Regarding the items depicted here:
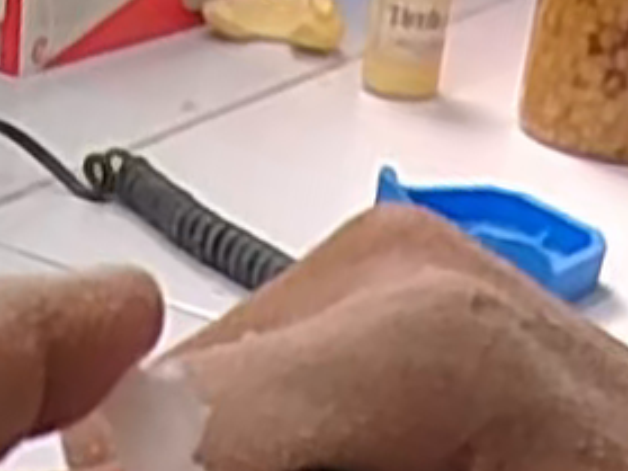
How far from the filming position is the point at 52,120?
0.693 metres

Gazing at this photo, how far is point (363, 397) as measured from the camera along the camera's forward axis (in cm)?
21.0

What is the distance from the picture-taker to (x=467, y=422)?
213mm

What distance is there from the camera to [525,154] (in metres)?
0.686

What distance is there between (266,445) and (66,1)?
52.4 cm

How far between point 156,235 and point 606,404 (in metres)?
0.322

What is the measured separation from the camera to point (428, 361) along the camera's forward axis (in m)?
0.212

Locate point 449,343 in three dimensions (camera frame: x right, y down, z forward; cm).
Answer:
(1.8, 1.5, 21.4)

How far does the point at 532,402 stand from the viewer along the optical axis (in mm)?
217

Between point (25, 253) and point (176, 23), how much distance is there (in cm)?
29.4

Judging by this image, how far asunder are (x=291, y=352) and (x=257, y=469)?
0.018 metres

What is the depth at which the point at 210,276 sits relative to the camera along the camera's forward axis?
507 millimetres

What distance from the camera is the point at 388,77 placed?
2.376ft

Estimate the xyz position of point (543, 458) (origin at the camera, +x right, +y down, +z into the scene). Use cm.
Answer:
(3.2, 3.1, 21.7)

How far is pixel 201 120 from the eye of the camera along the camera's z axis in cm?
66.5

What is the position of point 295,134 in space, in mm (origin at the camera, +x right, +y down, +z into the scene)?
(-8, -45, 695)
